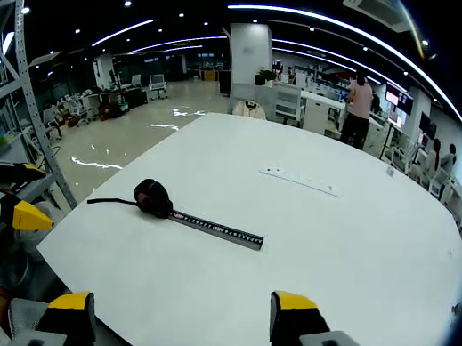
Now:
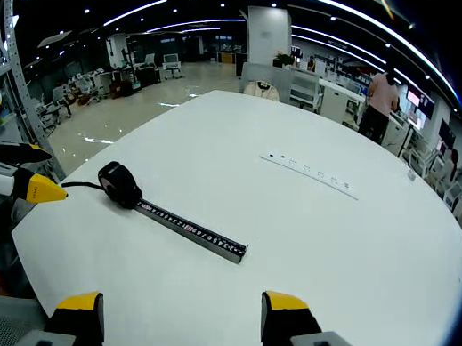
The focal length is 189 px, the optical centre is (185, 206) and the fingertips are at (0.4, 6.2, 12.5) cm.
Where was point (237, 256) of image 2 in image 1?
[257, 244]
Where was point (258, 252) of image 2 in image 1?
[273, 241]
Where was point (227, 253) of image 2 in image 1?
[249, 243]
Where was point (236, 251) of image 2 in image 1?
[256, 241]
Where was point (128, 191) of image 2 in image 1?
[162, 204]
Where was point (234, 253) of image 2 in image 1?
[255, 242]
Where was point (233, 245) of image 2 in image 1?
[253, 237]
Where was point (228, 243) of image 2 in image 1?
[249, 236]
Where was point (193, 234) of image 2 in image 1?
[222, 233]
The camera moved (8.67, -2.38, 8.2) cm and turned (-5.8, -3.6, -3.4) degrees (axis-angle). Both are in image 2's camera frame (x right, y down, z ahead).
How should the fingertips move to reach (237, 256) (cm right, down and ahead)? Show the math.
In image 1: (257, 244)
Lens distortion: too large to triangulate
Depth ≈ 27.0 cm
Right of the camera ≈ 7.8 cm
Down from the camera ≈ 7.5 cm
Offset = (right, down, depth) - fingertips = (7.8, 7.5, 27.0) - (0.4, 6.2, 12.5) = (7.4, 1.3, 14.5) cm
Is that point where the fingertips would close? no
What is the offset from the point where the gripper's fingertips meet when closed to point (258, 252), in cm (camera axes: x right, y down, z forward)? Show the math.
In image 1: (273, 241)
Lens distortion: too large to triangulate
Depth ≈ 28.6 cm
Right of the camera ≈ 11.9 cm
Down from the camera ≈ 7.5 cm
Offset = (right, down, depth) - fingertips = (11.9, 7.5, 28.6) - (0.4, 6.2, 12.5) = (11.5, 1.3, 16.1) cm
Is that point where the fingertips would close? no
